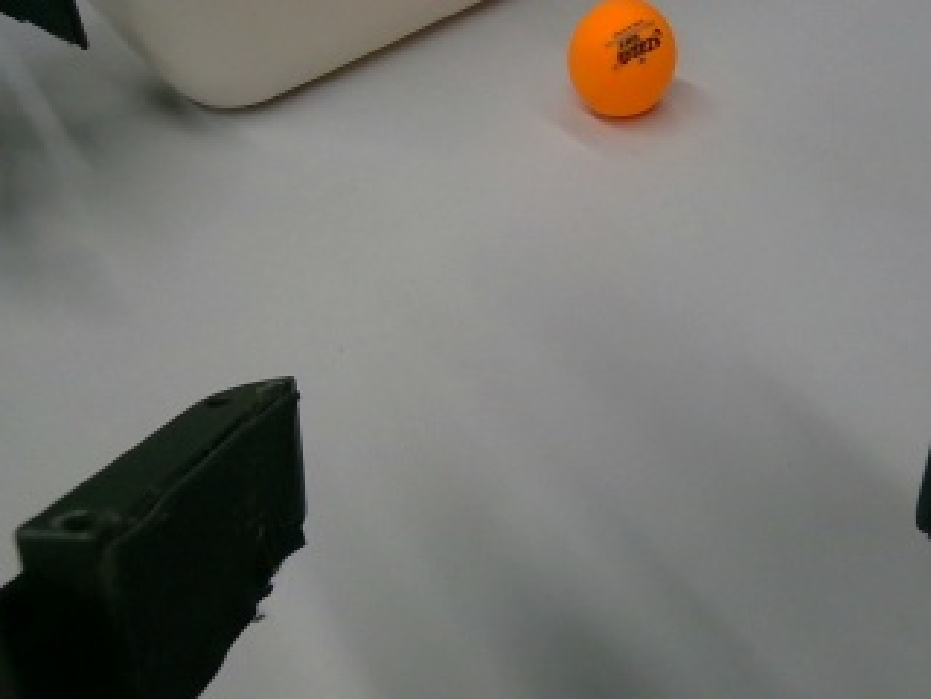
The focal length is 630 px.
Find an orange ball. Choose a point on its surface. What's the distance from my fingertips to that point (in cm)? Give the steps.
Where the fingertips would meet: at (596, 386), depth ≈ 11.2 cm
Orange ball: at (621, 50), depth ≈ 21.7 cm
Forward = object depth − fingertip depth = 21.7 − 11.2 = 10.5 cm
Right of the fingertips ≈ 1.7 cm
Down from the fingertips ≈ -10.9 cm
Straight-line distance = √(forward² + right² + down²) = √(10.5² + 1.7² + (-10.9)²) = 15.2 cm
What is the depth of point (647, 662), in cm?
13.1
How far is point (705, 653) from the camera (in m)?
0.13
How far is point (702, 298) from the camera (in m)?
0.19
